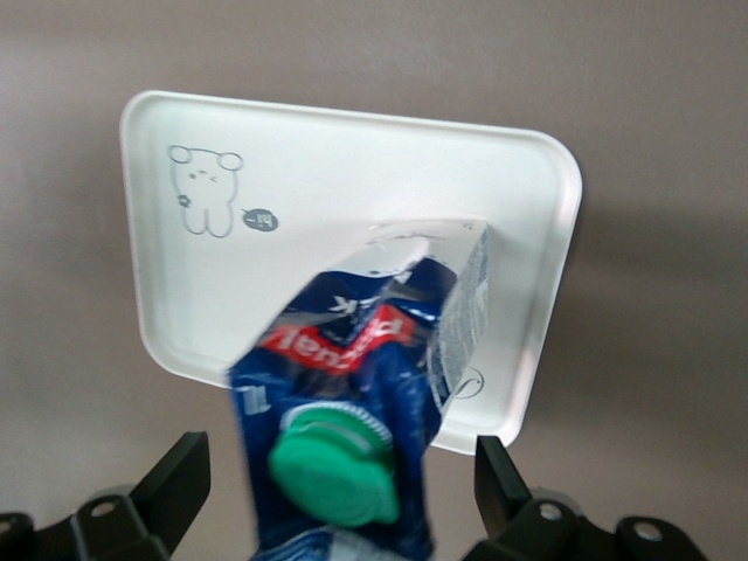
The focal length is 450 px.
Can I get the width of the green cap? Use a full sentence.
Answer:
Width-wise, the green cap comes in at 3.3 cm.
